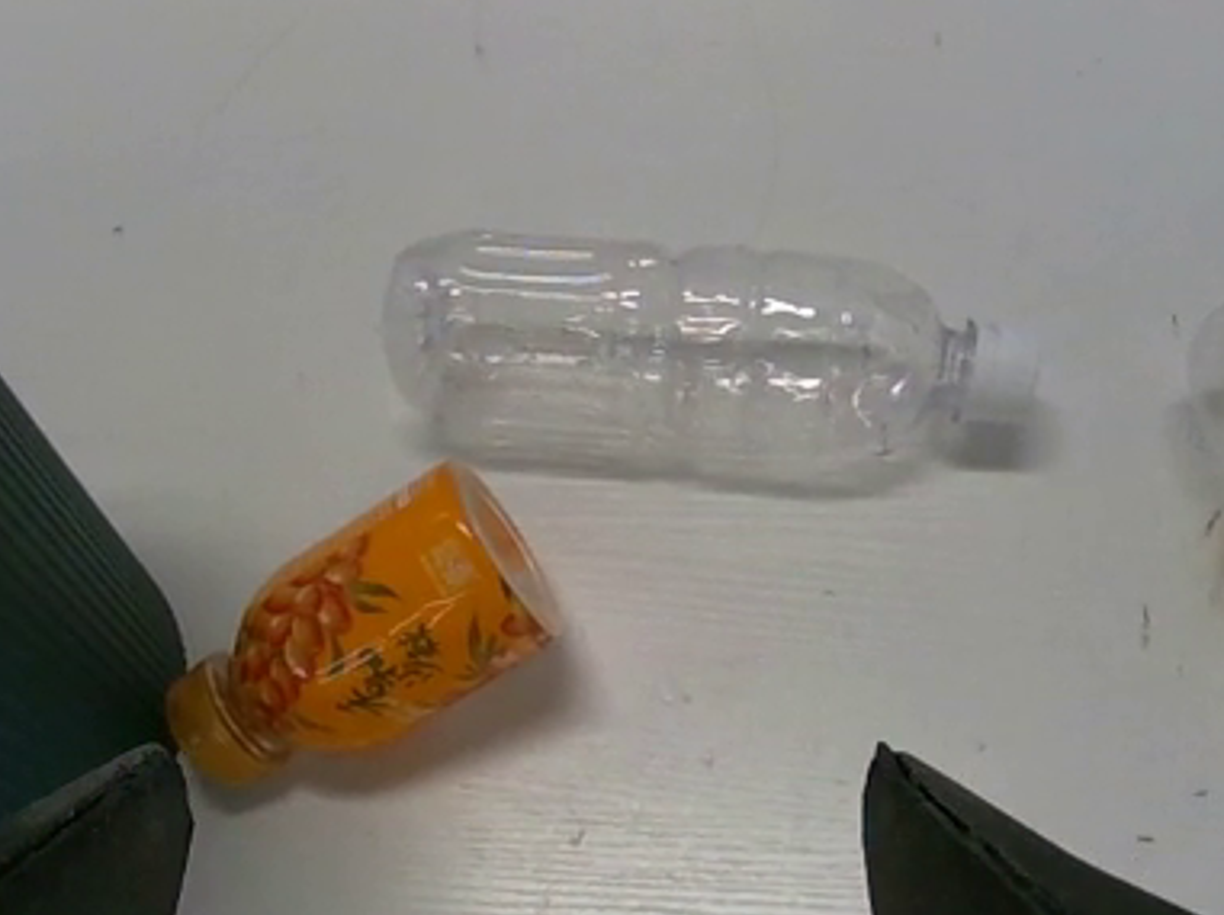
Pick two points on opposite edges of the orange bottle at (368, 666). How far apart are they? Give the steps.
Real size ≈ 6.1 cm
Edges: (299, 556), (410, 733)
Size in pixels = √((410 - 299)² + (733 - 556)²) = 209 px
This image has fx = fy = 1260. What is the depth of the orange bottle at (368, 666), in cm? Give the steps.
Depth = focal length × real size / size in pixels = 1260 × 6.1 / 209 = 36.8 cm
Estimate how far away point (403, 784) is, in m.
0.402
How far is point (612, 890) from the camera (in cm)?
37.7
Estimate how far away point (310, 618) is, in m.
0.355
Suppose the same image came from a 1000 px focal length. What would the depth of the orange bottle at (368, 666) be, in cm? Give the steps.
Depth = focal length × real size / size in pixels = 1000 × 6.1 / 209 = 29.2 cm
